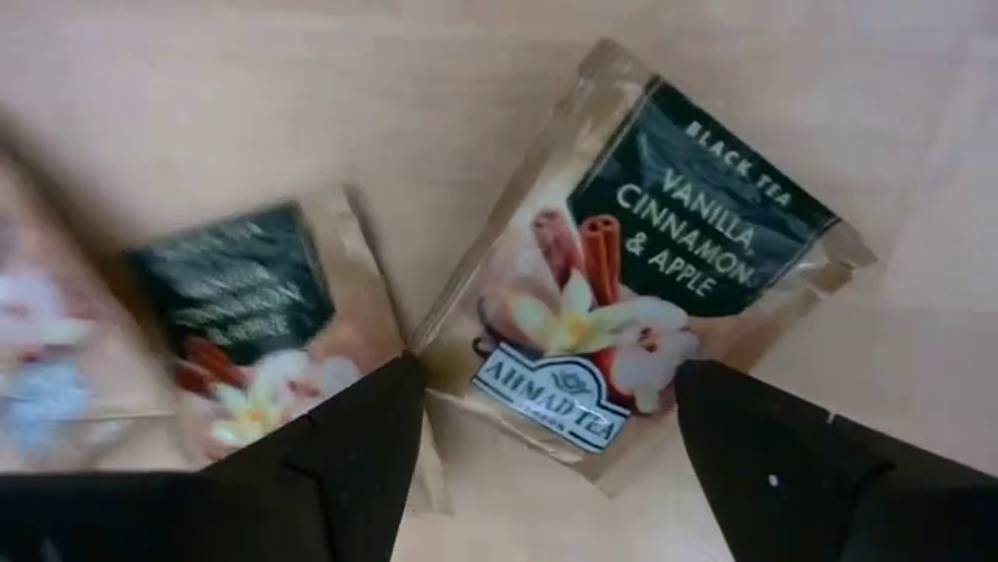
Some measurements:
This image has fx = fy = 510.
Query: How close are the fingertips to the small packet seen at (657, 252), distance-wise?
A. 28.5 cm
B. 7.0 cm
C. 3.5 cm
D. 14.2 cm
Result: C
